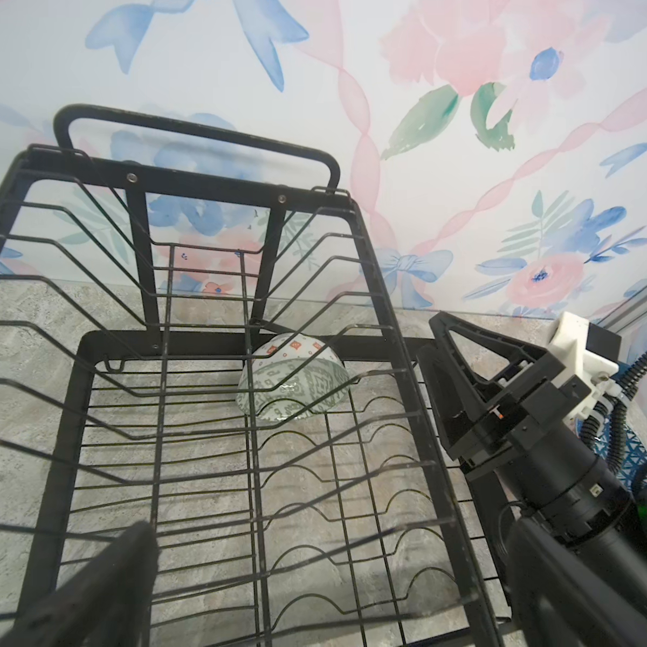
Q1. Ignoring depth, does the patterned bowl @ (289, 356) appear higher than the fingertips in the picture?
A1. yes

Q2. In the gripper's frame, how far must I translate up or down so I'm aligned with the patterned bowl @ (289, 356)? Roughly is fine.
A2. down: 8 centimetres

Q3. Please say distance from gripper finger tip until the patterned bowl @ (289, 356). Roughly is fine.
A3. 25 centimetres

